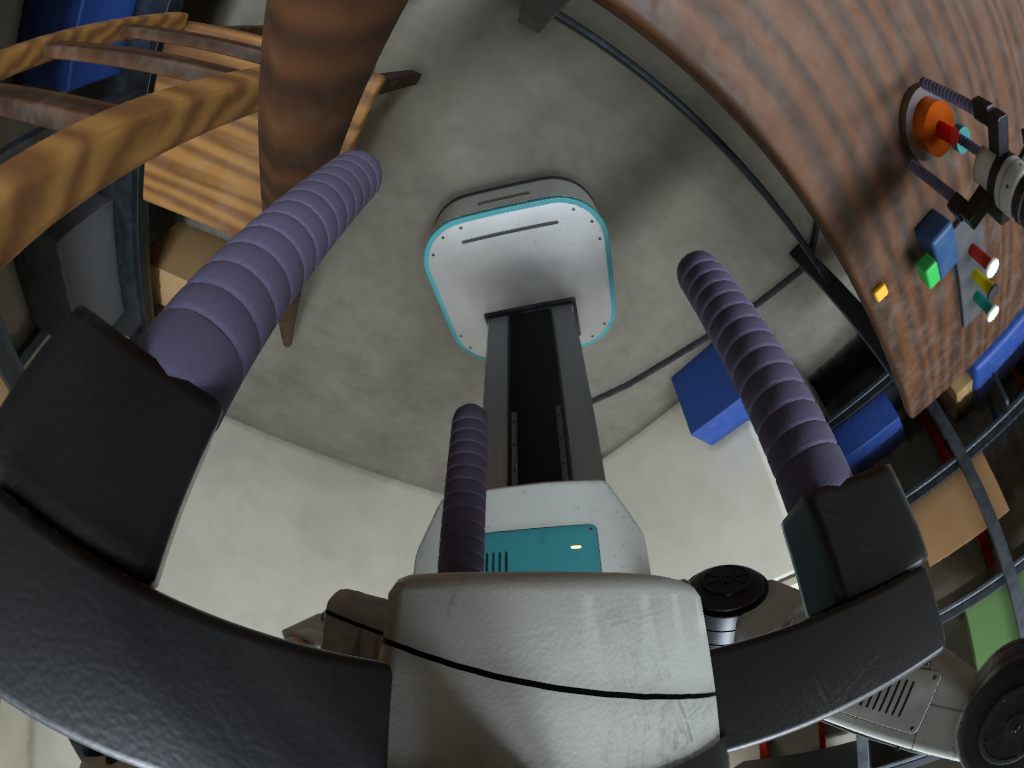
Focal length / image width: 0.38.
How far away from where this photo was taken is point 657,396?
5.819ft

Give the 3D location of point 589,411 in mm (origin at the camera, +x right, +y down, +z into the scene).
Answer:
(161, 57, 802)

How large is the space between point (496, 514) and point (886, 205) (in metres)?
0.691

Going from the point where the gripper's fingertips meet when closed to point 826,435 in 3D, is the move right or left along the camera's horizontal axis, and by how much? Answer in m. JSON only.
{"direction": "right", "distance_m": 0.066}

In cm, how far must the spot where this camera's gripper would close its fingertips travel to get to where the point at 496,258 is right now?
89.8

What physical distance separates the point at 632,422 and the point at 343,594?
77.86 inches

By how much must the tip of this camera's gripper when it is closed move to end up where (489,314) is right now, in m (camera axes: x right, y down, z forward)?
(-0.065, -0.166, 0.971)

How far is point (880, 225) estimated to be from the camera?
34.1 centimetres

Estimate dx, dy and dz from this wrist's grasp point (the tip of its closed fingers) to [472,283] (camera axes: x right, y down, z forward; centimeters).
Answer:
(-10.8, -24.1, 90.3)

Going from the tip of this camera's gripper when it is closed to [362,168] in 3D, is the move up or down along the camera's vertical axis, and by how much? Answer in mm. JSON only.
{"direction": "up", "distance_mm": 23}

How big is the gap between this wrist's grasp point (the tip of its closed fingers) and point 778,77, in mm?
405

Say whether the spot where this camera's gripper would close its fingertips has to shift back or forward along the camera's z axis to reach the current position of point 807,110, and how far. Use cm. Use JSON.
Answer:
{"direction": "forward", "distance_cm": 12.5}

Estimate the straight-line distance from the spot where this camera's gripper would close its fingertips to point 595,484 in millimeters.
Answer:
400

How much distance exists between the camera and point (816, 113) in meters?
0.261

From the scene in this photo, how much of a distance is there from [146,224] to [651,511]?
7.240 ft

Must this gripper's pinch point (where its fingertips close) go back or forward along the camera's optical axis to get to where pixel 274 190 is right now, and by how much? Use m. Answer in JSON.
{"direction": "forward", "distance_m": 0.019}

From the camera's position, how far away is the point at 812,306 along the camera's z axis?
1.352 metres

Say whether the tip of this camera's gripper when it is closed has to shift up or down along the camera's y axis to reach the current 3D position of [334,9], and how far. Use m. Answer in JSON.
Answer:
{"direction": "up", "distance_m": 0.060}

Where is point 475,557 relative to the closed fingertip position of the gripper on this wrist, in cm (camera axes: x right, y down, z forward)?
(-1.3, 9.4, -1.0)

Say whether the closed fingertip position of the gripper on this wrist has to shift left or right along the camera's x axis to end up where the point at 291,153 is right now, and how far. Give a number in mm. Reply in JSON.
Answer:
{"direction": "left", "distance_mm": 92}
